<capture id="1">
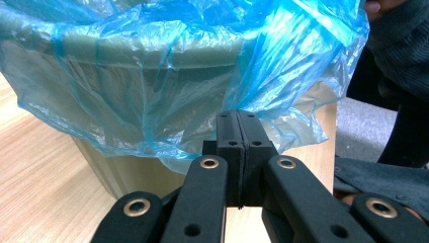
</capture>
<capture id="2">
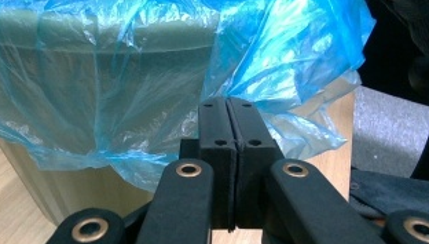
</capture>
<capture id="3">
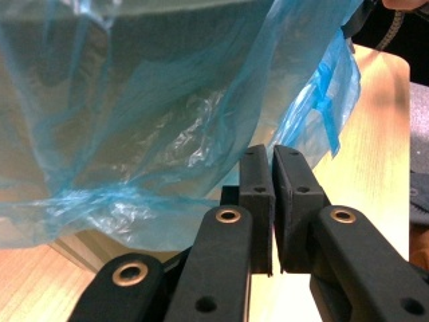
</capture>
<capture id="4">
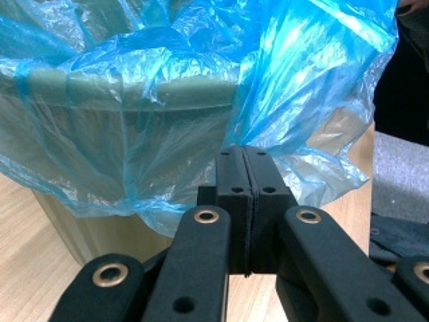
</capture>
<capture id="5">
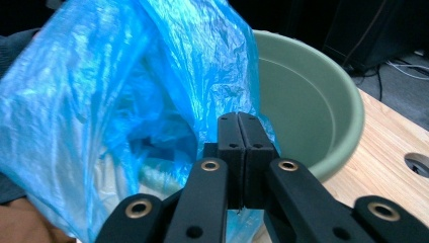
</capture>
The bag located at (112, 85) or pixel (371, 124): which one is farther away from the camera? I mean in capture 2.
pixel (371, 124)

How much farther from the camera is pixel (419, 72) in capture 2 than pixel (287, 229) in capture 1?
0.327 m

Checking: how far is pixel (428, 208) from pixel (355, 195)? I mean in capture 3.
around 0.085 m

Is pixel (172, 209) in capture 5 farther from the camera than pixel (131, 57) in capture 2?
nope

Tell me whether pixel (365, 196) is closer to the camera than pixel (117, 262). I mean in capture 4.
nope

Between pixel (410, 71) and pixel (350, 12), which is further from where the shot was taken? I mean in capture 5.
pixel (410, 71)

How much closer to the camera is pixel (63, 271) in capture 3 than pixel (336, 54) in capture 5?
1.326 m

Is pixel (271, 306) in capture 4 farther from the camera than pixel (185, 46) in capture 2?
yep

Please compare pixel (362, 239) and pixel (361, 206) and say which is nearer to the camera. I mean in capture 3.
pixel (362, 239)

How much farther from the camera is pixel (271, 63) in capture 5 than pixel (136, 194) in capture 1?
0.194 m

